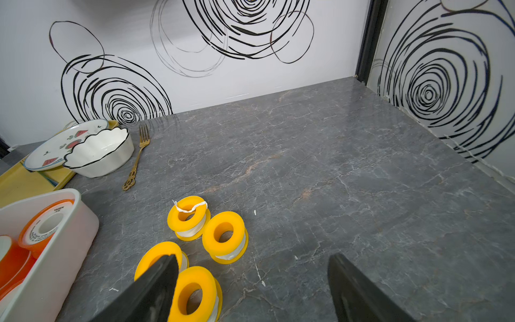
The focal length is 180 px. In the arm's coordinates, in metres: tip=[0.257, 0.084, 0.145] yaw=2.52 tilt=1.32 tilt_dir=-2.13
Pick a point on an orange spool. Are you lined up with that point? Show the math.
Orange spool: at (40, 228)
Going straight down, the gripper lands at: (282, 321)
Offset right in the image ≈ -0.330 m
Offset up in the image ≈ 0.093 m
Image right, in the arm's axes = (cos(yaw), sin(yaw)) = (cos(2.52), sin(2.52)) = (-0.813, 0.582)
Image up, in the arm's axes = (-sin(yaw), cos(yaw)) = (-0.582, -0.813)
Move = offset right × image right + offset up × image up = -0.330 × (-0.813, 0.582) + 0.093 × (-0.582, -0.813) = (0.214, -0.268) m
New position = tip + move = (0.257, 0.084) + (0.214, -0.268) = (0.471, -0.184) m
Distance to move = √(0.214² + (-0.268)²) = 0.343 m
Lined up (within 0.02 m)? 0.343 ≥ 0.02, so no
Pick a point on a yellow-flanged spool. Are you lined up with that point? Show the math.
Yellow-flanged spool: at (226, 252)
Going straight down, the gripper lands at: (282, 321)
Offset right in the image ≈ -0.059 m
Offset up in the image ≈ 0.058 m
Image right, in the arm's axes = (cos(yaw), sin(yaw)) = (cos(2.52), sin(2.52)) = (-0.813, 0.582)
Image up, in the arm's axes = (-sin(yaw), cos(yaw)) = (-0.582, -0.813)
Move = offset right × image right + offset up × image up = -0.059 × (-0.813, 0.582) + 0.058 × (-0.582, -0.813) = (0.014, -0.081) m
New position = tip + move = (0.257, 0.084) + (0.014, -0.081) = (0.271, 0.003) m
Distance to move = √(0.014² + (-0.081)²) = 0.082 m
Lined up (within 0.02 m)? 0.082 ≥ 0.02, so no
